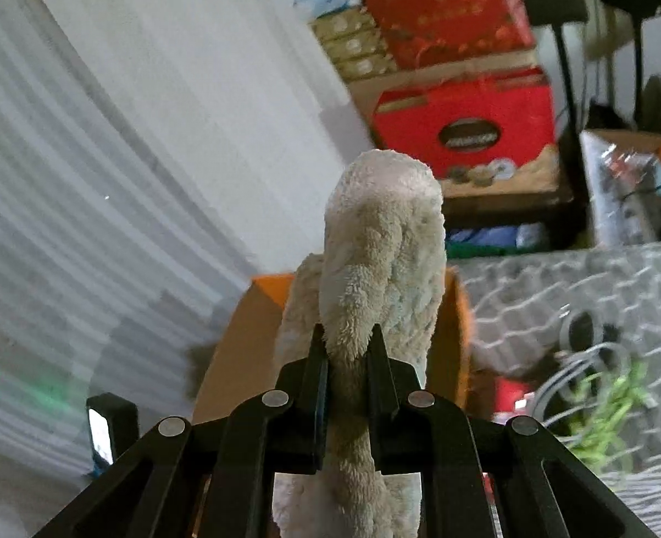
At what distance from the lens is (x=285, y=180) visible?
50.9 centimetres

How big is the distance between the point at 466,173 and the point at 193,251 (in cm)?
52.0

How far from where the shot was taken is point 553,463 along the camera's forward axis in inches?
1.94

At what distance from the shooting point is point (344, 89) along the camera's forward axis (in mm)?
636

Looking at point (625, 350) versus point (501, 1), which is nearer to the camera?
point (625, 350)

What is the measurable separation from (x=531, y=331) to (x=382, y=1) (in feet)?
1.888

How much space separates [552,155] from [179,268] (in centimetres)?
67.8

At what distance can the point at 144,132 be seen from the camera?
12.62 inches

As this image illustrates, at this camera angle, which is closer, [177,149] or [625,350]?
[625,350]

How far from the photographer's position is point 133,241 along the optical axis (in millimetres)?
420

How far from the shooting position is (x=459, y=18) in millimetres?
430

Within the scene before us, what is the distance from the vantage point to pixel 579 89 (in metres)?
0.576

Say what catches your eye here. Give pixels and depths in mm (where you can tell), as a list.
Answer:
- green cord (606, 409)
- beige fluffy slipper (381, 254): 116 mm
- blanket (628, 298): 247 mm

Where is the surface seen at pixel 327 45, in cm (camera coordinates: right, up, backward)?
(-1.1, 45.0, -57.6)

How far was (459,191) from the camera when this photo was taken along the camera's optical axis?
661 mm

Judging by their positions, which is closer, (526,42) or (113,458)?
(113,458)

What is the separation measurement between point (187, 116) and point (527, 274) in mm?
436

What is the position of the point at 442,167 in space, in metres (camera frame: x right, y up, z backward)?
(0.220, 0.199, -0.621)
